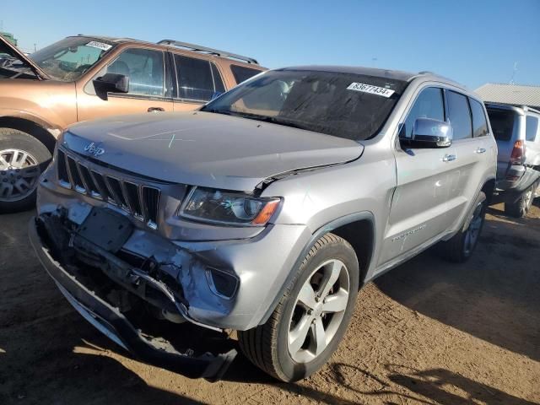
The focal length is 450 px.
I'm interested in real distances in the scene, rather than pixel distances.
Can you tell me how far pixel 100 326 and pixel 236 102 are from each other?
226cm

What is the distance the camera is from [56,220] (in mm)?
2572

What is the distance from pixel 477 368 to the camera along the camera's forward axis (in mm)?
3100

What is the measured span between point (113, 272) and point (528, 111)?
820 cm

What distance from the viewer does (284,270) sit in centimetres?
213

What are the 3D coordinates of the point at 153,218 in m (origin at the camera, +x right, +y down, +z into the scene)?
(-0.56, 0.08, 2.18)

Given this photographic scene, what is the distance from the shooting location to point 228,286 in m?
2.00

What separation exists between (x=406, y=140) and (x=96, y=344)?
7.96ft

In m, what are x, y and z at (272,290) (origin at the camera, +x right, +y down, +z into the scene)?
(0.01, 0.41, 2.10)

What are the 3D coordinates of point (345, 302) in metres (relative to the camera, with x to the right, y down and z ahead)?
(0.46, 0.61, 2.76)

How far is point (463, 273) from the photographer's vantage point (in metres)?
4.94

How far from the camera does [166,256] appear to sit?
2.09 meters

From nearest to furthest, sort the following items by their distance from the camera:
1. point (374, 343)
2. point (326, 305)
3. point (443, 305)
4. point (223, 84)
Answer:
point (326, 305) → point (374, 343) → point (443, 305) → point (223, 84)

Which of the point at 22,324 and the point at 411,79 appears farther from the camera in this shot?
the point at 411,79

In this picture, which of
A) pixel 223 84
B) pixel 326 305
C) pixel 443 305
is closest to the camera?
pixel 326 305

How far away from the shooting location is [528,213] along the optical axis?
8852 millimetres

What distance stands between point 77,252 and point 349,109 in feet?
6.85

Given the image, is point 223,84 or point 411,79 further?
point 223,84

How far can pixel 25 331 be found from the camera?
278 cm

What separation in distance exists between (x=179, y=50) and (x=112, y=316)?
4.52 meters

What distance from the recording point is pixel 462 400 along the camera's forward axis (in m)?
2.73

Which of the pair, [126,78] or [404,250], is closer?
[404,250]

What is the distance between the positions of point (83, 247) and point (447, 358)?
99.2 inches
